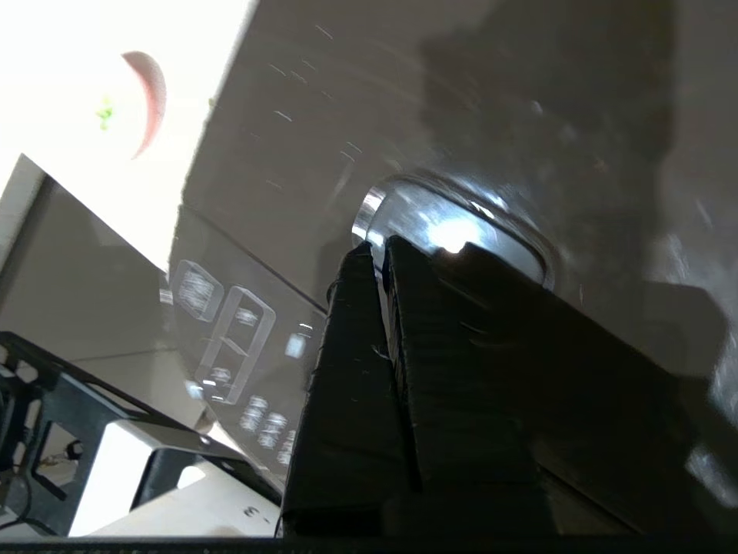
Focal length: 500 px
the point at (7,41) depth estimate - 54.9 centimeters
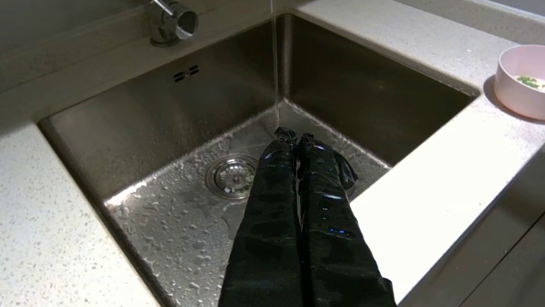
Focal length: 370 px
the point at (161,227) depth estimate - 57.1 centimeters
